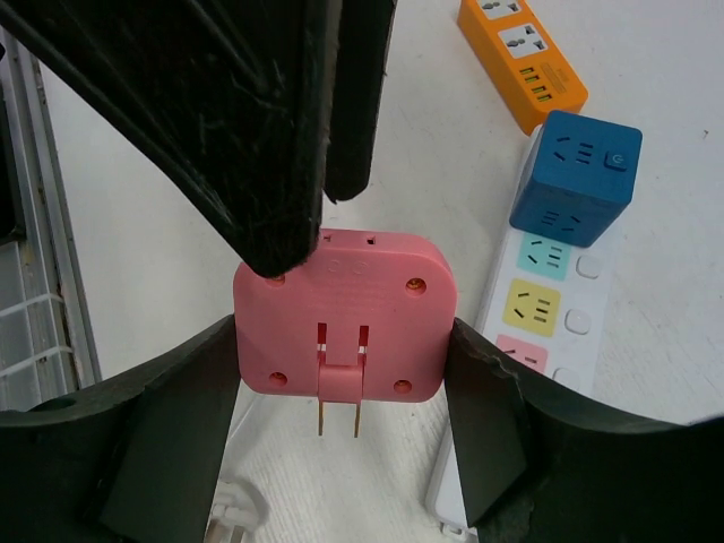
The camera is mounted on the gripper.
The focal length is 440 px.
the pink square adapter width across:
2.5 inches
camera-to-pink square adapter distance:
5.1 inches
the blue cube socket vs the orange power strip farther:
the orange power strip
